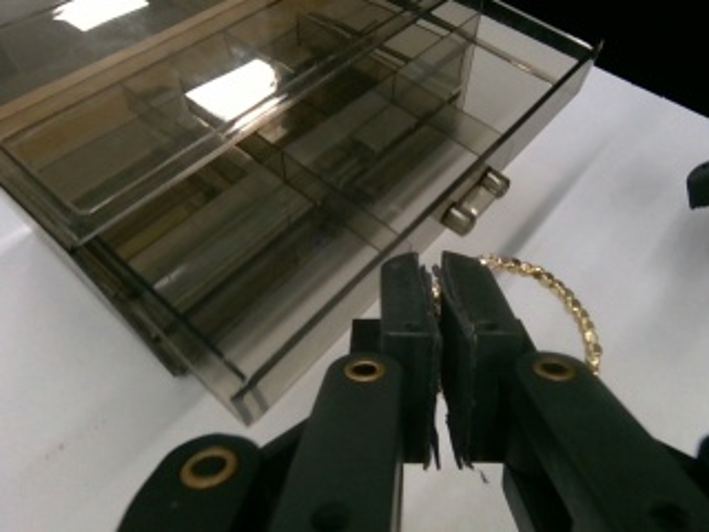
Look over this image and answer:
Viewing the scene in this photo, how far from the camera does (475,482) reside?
0.206 meters

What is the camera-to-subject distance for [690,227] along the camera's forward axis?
285 mm

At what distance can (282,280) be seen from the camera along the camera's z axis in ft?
0.856

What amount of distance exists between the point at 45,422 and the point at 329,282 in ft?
0.478

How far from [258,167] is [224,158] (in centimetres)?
1.5

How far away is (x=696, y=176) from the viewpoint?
238 mm

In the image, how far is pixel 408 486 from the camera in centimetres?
20.4

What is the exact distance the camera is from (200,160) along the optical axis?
169 mm

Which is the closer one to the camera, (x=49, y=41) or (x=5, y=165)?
(x=5, y=165)

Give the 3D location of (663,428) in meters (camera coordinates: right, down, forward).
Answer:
(0.146, 0.077, 0.217)

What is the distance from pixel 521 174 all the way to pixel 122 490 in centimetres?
28.0

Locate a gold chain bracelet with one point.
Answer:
[572,309]

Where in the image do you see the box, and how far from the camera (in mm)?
(244,142), 183 mm

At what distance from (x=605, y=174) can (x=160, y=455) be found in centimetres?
30.7

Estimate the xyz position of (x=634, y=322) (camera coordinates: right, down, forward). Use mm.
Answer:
(150, 30, 248)

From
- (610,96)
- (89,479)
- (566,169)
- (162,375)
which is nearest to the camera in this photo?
(89,479)

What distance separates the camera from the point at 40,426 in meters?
0.220

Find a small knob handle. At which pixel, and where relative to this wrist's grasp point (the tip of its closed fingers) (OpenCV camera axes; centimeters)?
[475,200], offset (3.1, -3.2, 7.4)

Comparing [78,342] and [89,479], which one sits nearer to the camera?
[89,479]

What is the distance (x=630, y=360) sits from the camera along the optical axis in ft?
0.776
